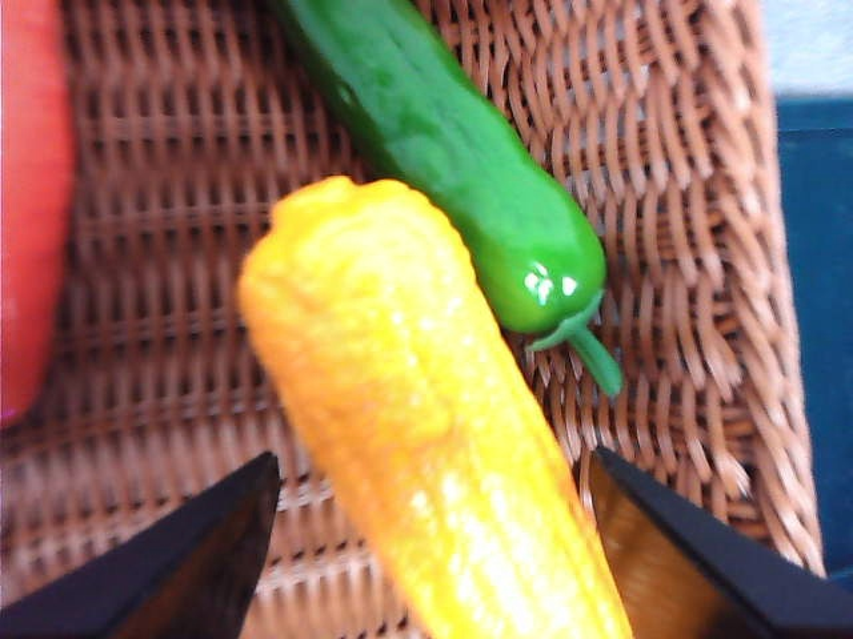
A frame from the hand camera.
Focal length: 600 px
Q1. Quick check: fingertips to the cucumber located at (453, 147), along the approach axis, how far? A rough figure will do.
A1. 4 centimetres

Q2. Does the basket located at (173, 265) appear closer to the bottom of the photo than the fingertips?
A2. no

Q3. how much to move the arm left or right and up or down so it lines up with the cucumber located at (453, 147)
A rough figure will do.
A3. 0 centimetres right / 6 centimetres up

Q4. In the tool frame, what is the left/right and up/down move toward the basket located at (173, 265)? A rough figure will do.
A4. 7 centimetres left / 3 centimetres up

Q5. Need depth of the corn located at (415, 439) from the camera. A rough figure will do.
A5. 11 centimetres

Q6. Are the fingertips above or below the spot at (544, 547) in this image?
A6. above

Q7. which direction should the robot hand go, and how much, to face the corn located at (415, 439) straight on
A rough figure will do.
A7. 0 centimetres left / 1 centimetre up

